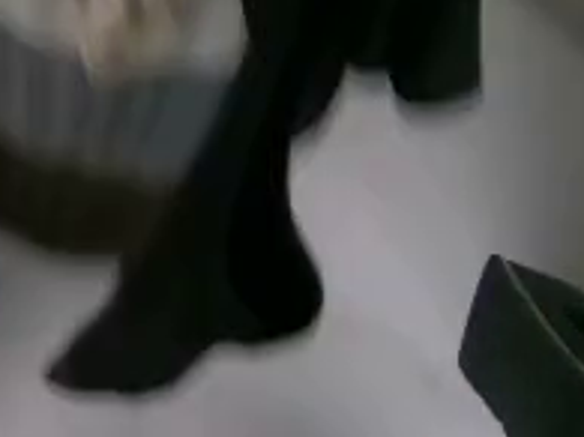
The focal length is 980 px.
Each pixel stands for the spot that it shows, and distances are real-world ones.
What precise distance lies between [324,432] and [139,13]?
1.805 ft

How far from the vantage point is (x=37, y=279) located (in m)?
1.019

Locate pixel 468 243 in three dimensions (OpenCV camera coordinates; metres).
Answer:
(0.203, 0.034, 1.272)

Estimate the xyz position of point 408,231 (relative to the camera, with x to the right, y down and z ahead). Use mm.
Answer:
(132, 19, 1251)

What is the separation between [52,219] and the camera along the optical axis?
0.971 m

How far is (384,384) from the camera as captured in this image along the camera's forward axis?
112.0 cm

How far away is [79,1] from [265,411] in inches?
20.71

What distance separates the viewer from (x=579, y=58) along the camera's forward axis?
1535 mm

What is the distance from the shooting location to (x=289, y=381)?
1074 millimetres

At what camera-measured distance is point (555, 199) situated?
4.491ft

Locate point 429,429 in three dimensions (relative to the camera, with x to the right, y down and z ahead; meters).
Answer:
(0.143, 0.229, 1.108)

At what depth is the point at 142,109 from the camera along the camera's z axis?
838 millimetres

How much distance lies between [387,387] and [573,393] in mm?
926

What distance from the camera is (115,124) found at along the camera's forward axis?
2.780 ft

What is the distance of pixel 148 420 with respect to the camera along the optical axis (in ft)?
3.219
